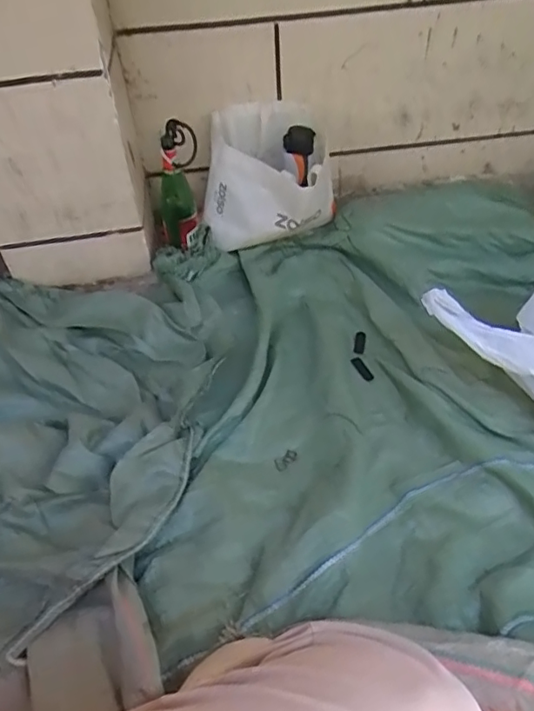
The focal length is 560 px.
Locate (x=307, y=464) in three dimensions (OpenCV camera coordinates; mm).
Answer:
(61, 164, 848)

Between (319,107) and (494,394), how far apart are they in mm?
787

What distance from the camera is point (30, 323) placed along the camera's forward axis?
101.3 cm

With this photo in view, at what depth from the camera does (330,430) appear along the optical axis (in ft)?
2.824

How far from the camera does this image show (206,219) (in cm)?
113.9

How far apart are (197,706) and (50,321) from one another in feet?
2.757

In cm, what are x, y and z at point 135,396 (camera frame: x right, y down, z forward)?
(-21.0, 6.6, 90.0)

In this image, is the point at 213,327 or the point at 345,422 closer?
the point at 345,422

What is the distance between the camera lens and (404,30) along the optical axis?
1.248 metres

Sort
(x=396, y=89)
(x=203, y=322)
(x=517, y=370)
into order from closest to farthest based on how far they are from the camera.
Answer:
(x=517, y=370), (x=203, y=322), (x=396, y=89)

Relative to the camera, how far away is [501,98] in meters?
1.337

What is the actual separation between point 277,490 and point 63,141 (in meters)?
0.631

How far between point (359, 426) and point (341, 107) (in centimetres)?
82.0

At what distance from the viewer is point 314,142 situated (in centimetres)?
117.5

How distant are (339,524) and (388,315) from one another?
0.450 m

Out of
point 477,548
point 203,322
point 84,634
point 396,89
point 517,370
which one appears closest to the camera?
point 84,634

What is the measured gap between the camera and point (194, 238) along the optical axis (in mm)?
1137

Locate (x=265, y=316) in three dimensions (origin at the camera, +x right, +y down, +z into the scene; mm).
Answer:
(-2, -72, 1043)

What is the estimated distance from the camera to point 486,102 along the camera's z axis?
52.85 inches

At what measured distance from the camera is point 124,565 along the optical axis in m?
0.714

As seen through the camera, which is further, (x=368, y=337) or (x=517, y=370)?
(x=368, y=337)

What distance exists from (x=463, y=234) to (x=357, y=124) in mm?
418

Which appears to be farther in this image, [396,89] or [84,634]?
[396,89]
